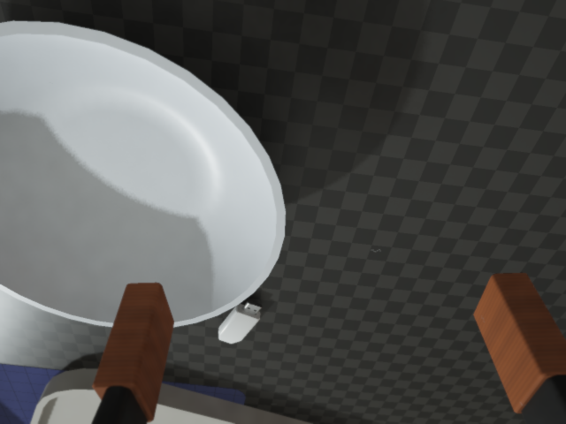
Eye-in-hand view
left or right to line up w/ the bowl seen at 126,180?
Left

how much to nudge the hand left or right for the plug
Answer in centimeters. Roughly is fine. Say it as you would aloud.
Left by three centimetres

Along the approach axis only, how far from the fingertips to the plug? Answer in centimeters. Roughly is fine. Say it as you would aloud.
Five centimetres

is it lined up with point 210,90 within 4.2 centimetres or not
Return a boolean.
False

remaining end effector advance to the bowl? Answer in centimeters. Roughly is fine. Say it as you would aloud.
Six centimetres

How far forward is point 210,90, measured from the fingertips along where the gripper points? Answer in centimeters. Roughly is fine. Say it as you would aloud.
Three centimetres

